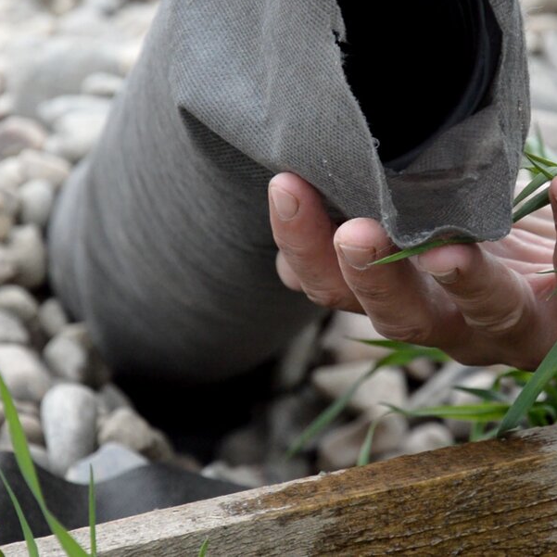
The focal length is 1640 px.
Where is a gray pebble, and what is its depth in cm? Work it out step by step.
Pixel: (56, 70)
Edges: (8, 91), (107, 48)
Size in the image = sqrt((107 - 8)^2 + (91 - 48)^2) = 108 px
Real size: about 6.6 cm
Distance = focal length * real size / size in the image = 1640 * 6.6 / 108 = 100.2 cm
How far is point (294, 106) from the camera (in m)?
0.485
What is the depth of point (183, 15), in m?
0.528
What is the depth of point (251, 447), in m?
0.787
